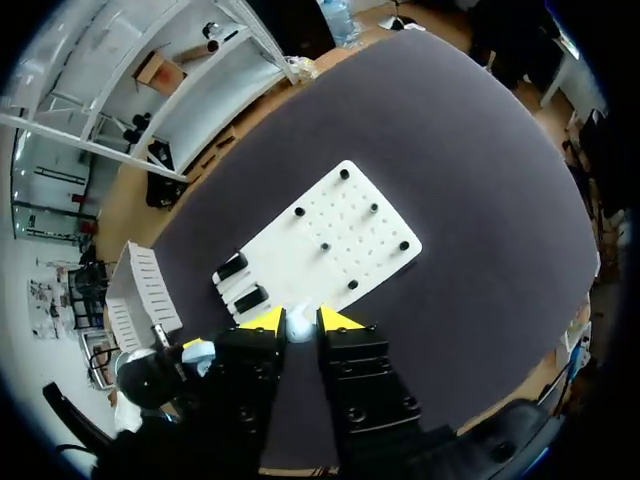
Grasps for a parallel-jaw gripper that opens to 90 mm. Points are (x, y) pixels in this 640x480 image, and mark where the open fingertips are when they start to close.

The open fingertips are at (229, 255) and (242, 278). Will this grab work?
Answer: Yes

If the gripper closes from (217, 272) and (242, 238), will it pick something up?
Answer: No

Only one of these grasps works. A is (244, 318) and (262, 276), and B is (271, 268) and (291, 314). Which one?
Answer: A

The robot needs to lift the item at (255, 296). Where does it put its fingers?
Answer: [[250, 286], [264, 310]]

